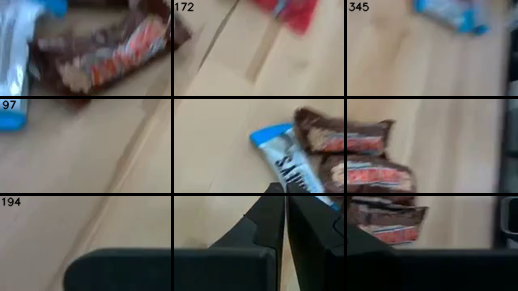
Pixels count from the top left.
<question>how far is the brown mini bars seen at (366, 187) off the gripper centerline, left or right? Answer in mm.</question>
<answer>Right 77 mm.</answer>
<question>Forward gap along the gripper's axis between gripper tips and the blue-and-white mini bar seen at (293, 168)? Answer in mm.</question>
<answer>88 mm.</answer>
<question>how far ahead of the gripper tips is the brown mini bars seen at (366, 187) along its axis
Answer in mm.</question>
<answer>98 mm.</answer>
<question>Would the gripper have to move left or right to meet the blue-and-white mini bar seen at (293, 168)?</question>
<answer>Right.</answer>
